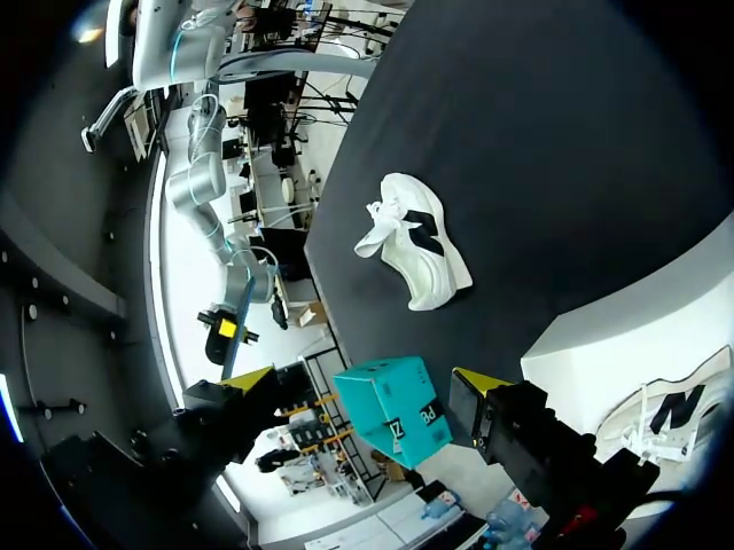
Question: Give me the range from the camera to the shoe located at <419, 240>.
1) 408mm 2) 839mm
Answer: 1) 408mm

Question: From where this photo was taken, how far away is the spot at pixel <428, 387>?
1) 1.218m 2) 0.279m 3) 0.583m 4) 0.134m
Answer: 3) 0.583m

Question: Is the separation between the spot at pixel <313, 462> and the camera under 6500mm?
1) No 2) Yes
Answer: 2) Yes

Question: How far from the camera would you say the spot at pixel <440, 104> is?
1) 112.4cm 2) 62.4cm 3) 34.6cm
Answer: 3) 34.6cm

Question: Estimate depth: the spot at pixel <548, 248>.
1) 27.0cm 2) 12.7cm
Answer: 1) 27.0cm

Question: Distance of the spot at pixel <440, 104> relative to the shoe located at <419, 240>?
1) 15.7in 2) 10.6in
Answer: 2) 10.6in

